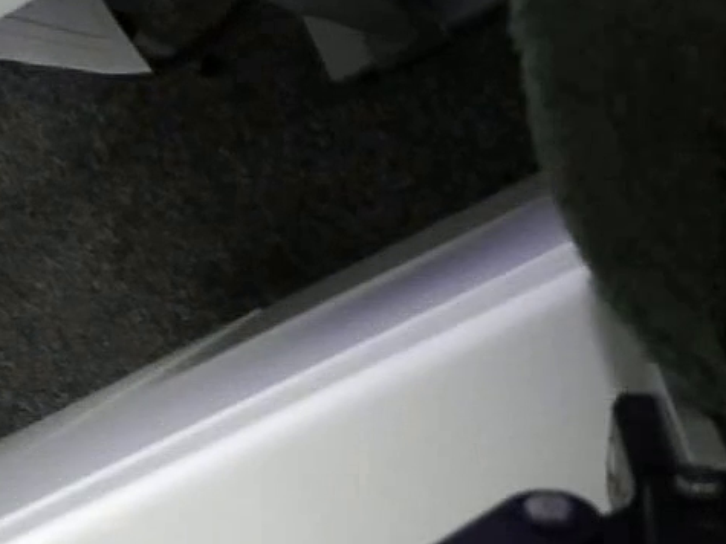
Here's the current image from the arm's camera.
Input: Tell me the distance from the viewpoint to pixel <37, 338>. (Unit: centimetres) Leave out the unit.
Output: 118.5
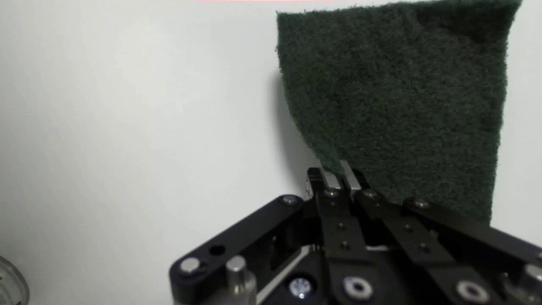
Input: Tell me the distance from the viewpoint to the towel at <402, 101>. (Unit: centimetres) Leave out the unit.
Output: 16.0
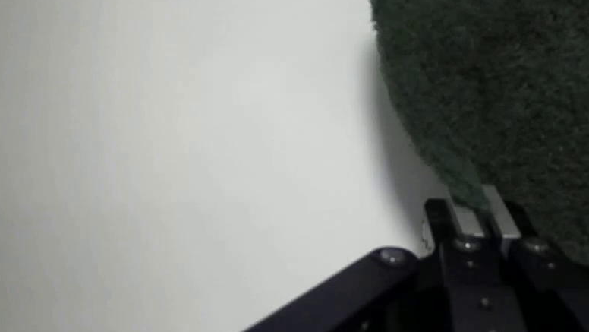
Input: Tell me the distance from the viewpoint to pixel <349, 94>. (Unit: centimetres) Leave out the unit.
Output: 17.3
